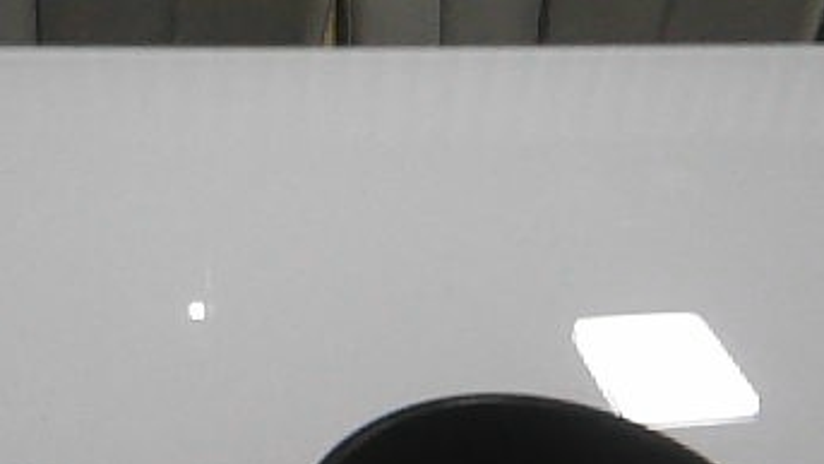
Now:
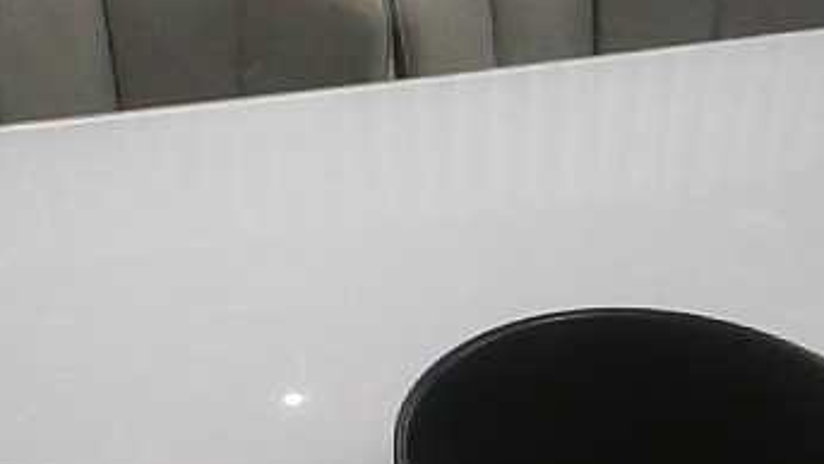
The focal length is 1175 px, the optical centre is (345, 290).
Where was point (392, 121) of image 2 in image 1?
[326, 96]
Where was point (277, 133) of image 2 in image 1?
[202, 95]
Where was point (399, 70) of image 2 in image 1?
[340, 24]
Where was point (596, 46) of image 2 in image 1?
[545, 17]
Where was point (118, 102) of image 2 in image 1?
[37, 16]
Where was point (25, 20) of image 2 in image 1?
out of view
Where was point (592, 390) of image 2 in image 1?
out of view
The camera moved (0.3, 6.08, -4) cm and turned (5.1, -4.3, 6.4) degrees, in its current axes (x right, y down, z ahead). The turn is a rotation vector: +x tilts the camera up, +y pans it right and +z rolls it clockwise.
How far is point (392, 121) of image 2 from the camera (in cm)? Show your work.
Same point in image 1: (326, 96)
Lens distortion: small
With the camera's turn undone = (326, 96) rotated by (-5.1, 4.3, -6.4) degrees = (398, 200)
Disparity in y = 200 - 121 = 79 px
Pixels from centre = 200 - 290 = -90 px
Depth = (focal length · move down - pixels from centre · move ahead) / disparity = (1175 · 6.08 - (-90) · (-4)) / 79 = (7144 - 360) / 79 = 6784 / 79 = 85.9 cm
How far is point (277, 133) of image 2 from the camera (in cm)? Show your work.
Same point in image 1: (202, 95)
Lens distortion: small
With the camera's turn undone = (202, 95) rotated by (-5.1, 4.3, -6.4) degrees = (277, 214)
Disparity in y = 214 - 133 = 81 px
Pixels from centre = 214 - 290 = -76 px
Depth = (focal length · move down - pixels from centre · move ahead) / disparity = (1175 · 6.08 - (-76) · (-4)) / 81 = (7144 - 304) / 81 = 6840 / 81 = 84.4 cm
